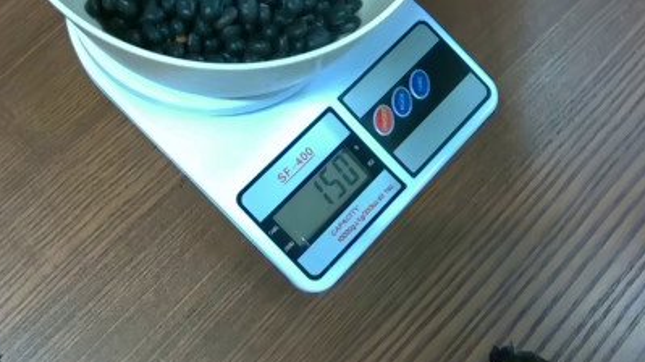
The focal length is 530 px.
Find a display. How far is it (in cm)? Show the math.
Location: (340, 180)
Opposite edges: (288, 233), (357, 160)
Span in pixels = sqrt((357 - 288)**2 + (233 - 160)**2) = 100 px
Actual span ~ 5.0 cm
Distance = focal length * actual span / span in pixels = 530 * 5.0 / 100 = 26.5 cm
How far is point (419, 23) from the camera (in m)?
0.277
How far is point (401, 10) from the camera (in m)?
0.277
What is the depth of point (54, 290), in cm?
25.4
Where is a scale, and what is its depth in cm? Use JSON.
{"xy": [311, 159], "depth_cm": 25.6}
